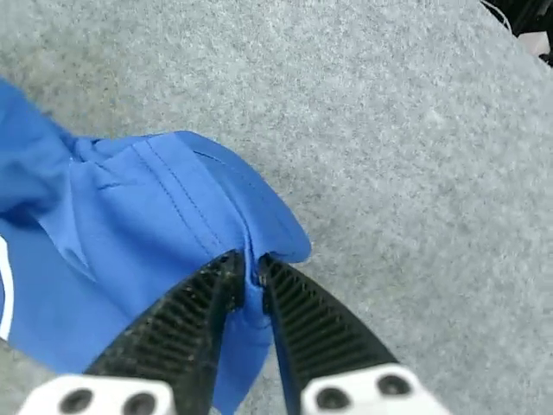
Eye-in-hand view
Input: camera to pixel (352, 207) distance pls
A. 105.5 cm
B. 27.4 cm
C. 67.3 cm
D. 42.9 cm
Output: B. 27.4 cm
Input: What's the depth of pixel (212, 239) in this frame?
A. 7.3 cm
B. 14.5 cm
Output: B. 14.5 cm
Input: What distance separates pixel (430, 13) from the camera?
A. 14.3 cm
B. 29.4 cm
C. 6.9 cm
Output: B. 29.4 cm
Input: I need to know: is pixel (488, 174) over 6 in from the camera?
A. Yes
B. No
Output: A. Yes
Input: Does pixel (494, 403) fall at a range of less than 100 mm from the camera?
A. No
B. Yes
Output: A. No
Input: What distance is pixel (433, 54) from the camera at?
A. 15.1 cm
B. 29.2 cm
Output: B. 29.2 cm
